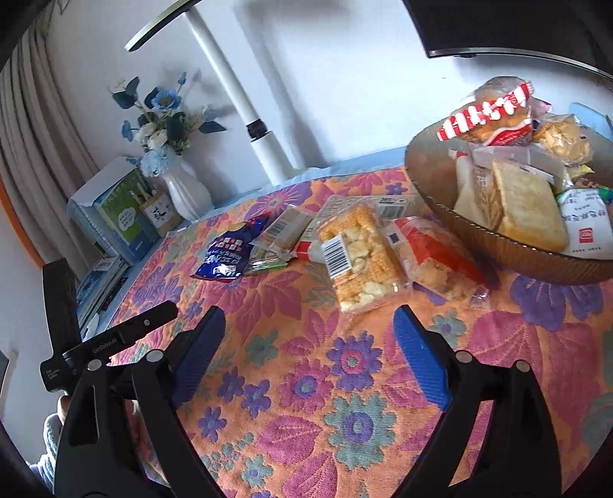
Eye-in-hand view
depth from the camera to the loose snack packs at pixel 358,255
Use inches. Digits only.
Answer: 6.4
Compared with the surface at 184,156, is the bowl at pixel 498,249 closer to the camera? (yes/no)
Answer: Yes.
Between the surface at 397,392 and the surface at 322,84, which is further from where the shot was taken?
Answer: surface at 322,84
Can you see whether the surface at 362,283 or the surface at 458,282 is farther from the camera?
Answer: surface at 362,283
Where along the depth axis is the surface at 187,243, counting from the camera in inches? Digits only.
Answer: 17.7
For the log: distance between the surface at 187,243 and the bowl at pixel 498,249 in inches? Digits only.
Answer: 19.6
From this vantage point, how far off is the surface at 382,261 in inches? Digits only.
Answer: 6.0
